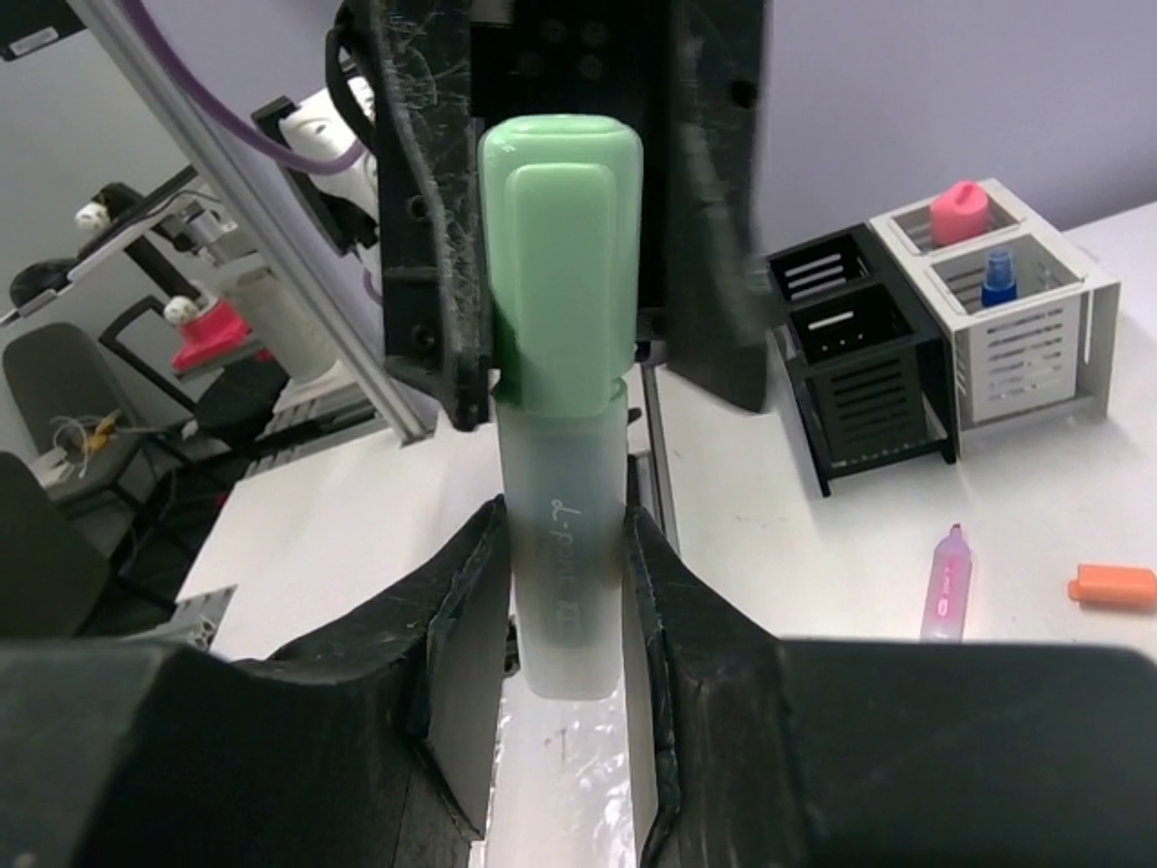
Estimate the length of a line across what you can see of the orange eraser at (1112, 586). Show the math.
Physical span ≈ 2.7 cm
Endpoints: (1111, 609), (1114, 565)
Span in the image = √((1114 - 1111)² + (609 - 565)²) = 44 px
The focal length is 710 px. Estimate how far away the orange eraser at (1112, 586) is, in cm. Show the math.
Depth = focal length · physical span / span in the image = 710 · 2.7 / 44 = 43.6 cm
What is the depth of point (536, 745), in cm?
51.9
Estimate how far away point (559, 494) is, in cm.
12.8
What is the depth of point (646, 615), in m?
0.089
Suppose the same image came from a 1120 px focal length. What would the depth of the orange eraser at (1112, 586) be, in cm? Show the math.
Depth = focal length · physical span / span in the image = 1120 · 2.7 / 44 = 68.7 cm
